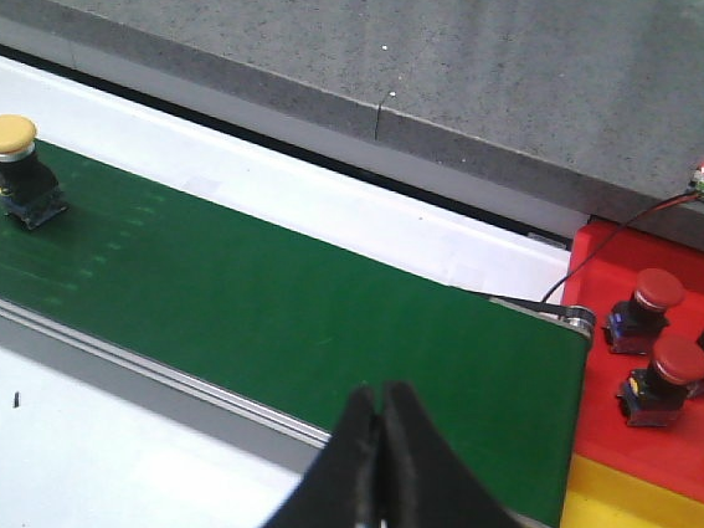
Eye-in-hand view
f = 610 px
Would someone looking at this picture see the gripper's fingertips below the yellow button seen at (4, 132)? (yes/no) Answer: Yes
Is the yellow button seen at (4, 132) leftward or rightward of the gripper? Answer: left
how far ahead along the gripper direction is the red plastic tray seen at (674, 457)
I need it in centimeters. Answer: 28.8
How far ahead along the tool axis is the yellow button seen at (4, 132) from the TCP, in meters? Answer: 0.315
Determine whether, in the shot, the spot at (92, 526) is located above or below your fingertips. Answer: Below
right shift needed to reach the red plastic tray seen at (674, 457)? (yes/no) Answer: Yes
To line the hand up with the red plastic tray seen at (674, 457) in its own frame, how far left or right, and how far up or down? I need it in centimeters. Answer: right by 22.1, then down by 22.7
